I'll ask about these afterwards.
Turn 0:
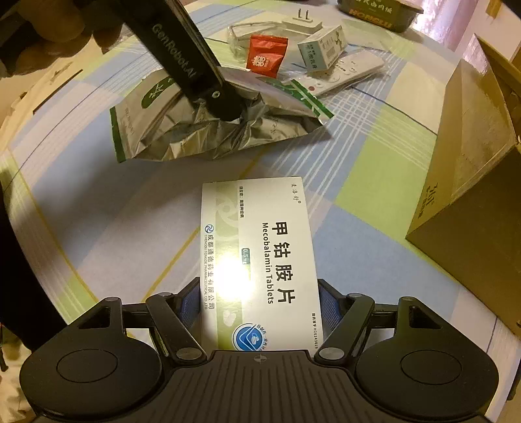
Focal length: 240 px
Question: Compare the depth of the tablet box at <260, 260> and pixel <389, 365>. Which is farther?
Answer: The tablet box at <260, 260>

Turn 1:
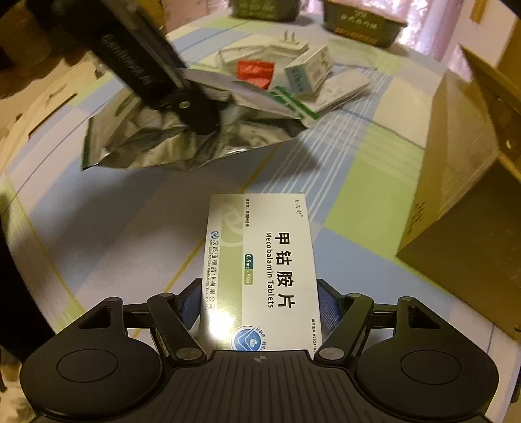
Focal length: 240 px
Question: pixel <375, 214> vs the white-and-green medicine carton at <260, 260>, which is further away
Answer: Pixel <375, 214>

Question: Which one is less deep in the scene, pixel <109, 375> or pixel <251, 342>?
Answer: Pixel <109, 375>

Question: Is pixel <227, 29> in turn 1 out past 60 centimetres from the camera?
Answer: No

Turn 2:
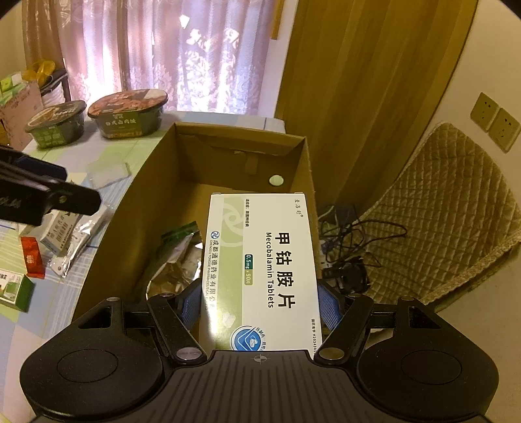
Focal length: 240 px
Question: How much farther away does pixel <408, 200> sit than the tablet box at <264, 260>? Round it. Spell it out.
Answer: Forty-nine centimetres

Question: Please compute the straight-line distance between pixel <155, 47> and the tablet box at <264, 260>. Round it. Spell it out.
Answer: One hundred fifty-four centimetres

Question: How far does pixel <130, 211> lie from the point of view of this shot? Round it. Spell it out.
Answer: Twenty-six centimetres

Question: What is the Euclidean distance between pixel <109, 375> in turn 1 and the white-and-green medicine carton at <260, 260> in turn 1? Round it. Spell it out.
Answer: Ten centimetres

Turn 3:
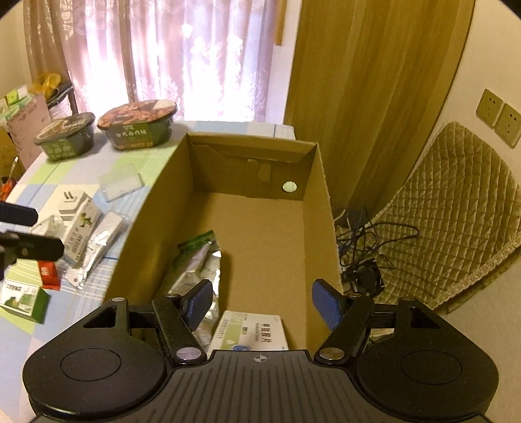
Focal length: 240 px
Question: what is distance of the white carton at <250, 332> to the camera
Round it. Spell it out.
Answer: Twenty-four centimetres

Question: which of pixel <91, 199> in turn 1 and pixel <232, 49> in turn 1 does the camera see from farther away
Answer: Pixel <232, 49> in turn 1

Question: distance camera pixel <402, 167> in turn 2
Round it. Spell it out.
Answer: Seventy-six centimetres

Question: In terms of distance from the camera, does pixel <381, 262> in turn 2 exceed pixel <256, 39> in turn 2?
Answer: No

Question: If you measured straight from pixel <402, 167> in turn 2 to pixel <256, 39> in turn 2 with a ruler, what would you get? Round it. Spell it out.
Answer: One hundred two centimetres

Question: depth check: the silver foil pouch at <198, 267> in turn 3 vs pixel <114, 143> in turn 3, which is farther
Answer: Pixel <114, 143> in turn 3

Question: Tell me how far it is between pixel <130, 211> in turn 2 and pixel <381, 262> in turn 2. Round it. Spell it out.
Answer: Seventy-three centimetres

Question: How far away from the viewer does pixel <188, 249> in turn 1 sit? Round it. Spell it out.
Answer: Eighteen centimetres

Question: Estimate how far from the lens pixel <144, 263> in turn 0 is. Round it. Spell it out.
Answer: Seventeen centimetres

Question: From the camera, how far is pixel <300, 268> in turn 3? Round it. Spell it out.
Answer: Thirty-six centimetres

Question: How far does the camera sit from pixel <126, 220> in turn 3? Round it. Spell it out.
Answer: Thirty-nine centimetres

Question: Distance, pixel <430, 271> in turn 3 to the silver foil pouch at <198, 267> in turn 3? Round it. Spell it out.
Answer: Fifty-eight centimetres

